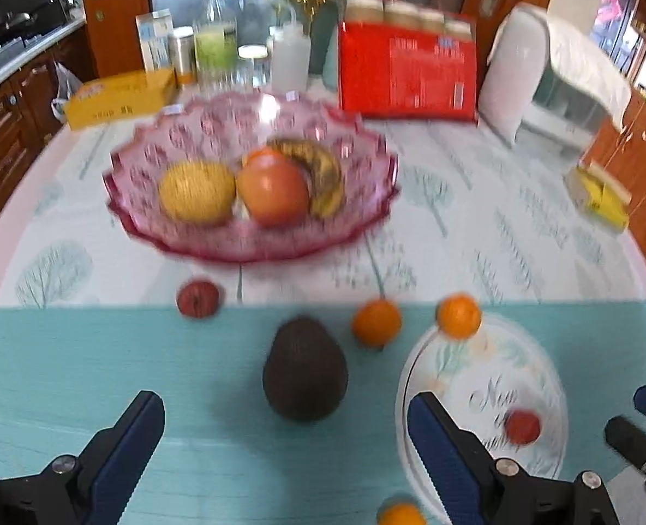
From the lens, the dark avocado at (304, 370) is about 20 cm away.
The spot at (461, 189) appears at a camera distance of 43 cm.
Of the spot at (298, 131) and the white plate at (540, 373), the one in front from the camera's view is the white plate at (540, 373).
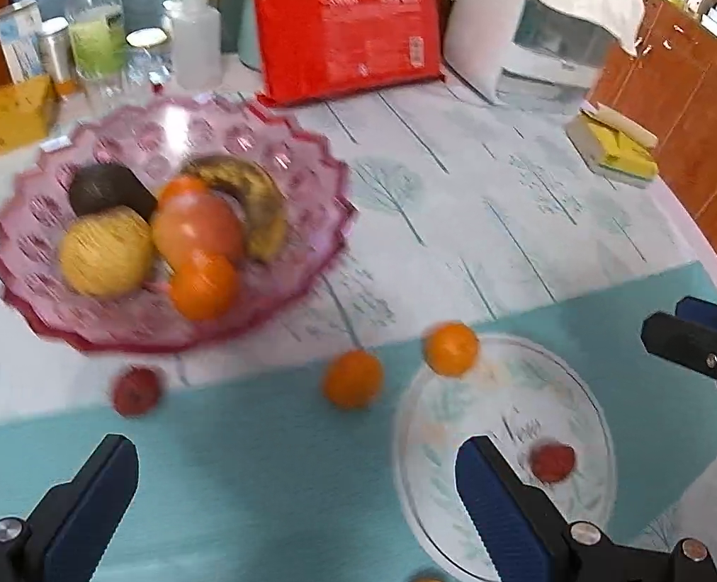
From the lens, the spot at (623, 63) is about 97 cm away.
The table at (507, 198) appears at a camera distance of 47 cm.
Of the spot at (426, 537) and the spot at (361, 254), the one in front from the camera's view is the spot at (426, 537).
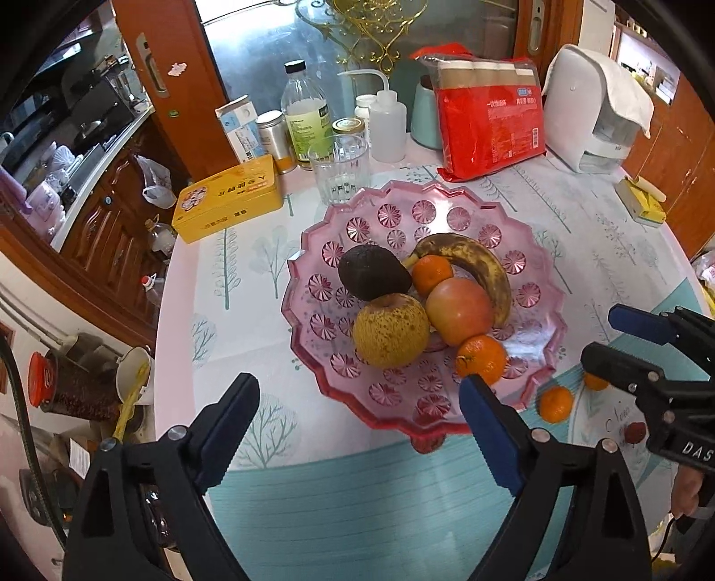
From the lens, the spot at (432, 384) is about 24 cm away.
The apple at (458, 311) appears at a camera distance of 23 cm.
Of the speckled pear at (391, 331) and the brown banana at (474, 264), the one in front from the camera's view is the speckled pear.
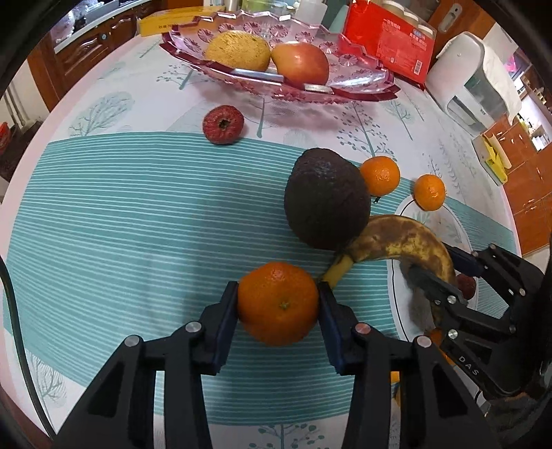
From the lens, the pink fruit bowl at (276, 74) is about 11 cm away.
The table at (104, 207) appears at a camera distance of 13 cm.
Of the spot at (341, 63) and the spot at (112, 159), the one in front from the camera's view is the spot at (112, 159).
